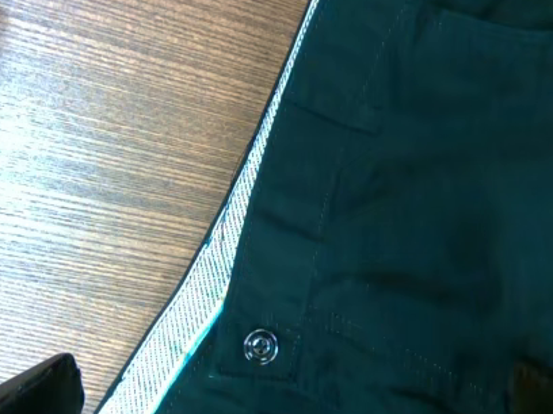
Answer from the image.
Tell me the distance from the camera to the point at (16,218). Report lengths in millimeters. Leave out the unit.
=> 190
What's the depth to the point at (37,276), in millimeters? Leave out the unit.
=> 190
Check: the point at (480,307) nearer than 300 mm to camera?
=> Yes.
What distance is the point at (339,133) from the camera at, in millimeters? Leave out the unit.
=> 200
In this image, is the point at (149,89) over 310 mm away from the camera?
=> No.
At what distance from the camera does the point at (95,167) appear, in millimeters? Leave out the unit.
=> 195
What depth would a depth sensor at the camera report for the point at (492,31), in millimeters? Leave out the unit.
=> 214
